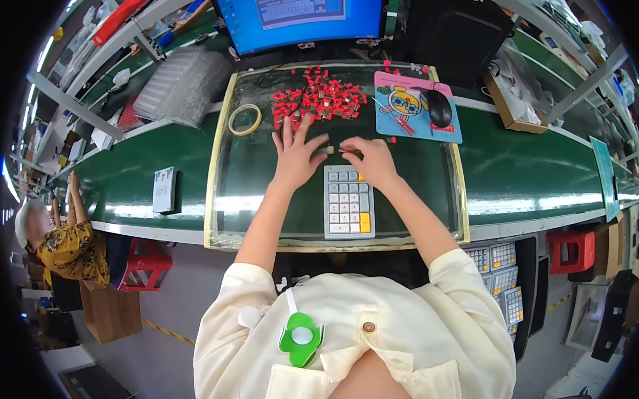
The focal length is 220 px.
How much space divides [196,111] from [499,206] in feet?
3.314

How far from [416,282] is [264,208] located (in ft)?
1.323

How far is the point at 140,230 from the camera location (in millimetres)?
563

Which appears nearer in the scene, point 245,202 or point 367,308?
point 367,308

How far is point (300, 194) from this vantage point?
34.78 inches

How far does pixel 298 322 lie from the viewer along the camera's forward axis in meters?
0.229

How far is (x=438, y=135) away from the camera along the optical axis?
430 mm

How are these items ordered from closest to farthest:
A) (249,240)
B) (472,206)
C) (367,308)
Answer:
(367,308)
(249,240)
(472,206)

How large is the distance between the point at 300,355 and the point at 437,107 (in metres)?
0.545

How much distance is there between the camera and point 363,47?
24.23 inches

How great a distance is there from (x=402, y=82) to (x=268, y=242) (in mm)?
493

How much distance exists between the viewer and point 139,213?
0.587m

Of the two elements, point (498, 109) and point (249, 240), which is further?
point (498, 109)

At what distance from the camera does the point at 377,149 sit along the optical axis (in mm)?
357

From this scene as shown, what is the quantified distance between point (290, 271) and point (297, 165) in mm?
293

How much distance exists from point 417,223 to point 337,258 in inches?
13.91

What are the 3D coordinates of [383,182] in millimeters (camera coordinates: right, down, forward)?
(112, -29, 365)

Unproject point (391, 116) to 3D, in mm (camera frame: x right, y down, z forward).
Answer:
(162, -190, 447)

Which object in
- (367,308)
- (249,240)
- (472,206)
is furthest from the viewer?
(472,206)

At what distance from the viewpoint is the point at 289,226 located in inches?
36.21

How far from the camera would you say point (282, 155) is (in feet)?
1.340

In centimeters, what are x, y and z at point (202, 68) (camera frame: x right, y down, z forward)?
(-38.1, -41.5, 51.5)
